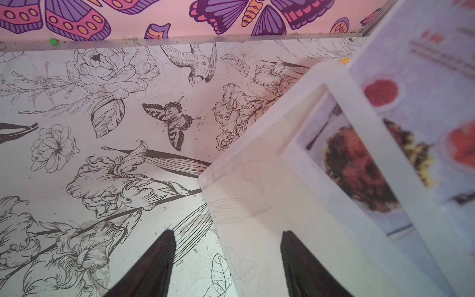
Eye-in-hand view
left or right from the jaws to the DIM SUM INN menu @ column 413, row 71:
right
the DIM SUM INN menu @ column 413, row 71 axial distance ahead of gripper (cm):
0.8
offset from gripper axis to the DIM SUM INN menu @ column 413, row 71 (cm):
right by 7.2, then up by 8.3
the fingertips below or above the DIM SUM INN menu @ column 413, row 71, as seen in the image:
below
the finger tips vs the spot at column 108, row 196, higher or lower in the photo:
lower
